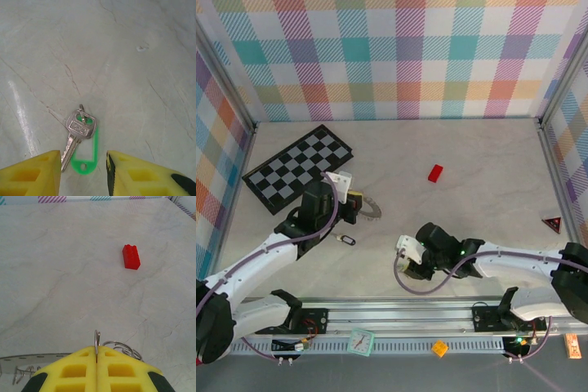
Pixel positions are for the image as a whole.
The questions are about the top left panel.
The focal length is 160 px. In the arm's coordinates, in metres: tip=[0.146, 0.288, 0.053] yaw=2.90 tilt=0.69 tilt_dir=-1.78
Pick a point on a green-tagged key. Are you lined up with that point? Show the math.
Green-tagged key: at (78, 130)
Going straight down, the gripper lands at: (84, 152)
Error right in the image ≈ -0.006 m
Error up in the image ≈ 0.018 m
Image right, in the arm's axes = (cos(yaw), sin(yaw)) = (cos(2.90), sin(2.90)) = (-0.971, 0.239)
Image up, in the arm's axes = (-sin(yaw), cos(yaw)) = (-0.239, -0.971)
Move = error right × image right + error up × image up = -0.006 × (-0.971, 0.239) + 0.018 × (-0.239, -0.971) = (0.002, -0.019) m
Goal = tip + move = (0.146, 0.288) + (0.002, -0.019) = (0.148, 0.269) m
Distance to move = √(0.002² + (-0.019)²) = 0.019 m
Lined up (within 0.02 m)? 0.019 < 0.02, so yes
